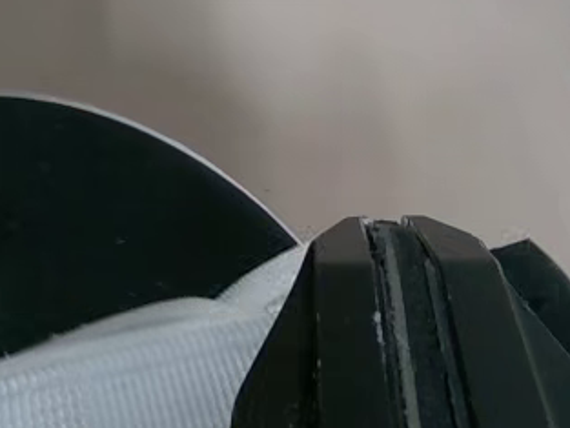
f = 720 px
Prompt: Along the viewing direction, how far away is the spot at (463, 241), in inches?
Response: Estimated at 3.2 in.

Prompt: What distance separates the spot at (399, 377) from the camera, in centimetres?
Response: Depth: 6.2 cm.

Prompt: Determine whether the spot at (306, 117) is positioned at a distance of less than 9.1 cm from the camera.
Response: no

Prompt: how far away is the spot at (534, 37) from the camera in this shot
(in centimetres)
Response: Around 19.0 cm.

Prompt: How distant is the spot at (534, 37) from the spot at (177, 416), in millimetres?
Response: 153 mm or so.

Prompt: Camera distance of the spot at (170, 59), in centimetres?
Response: 17.1 cm, roughly.

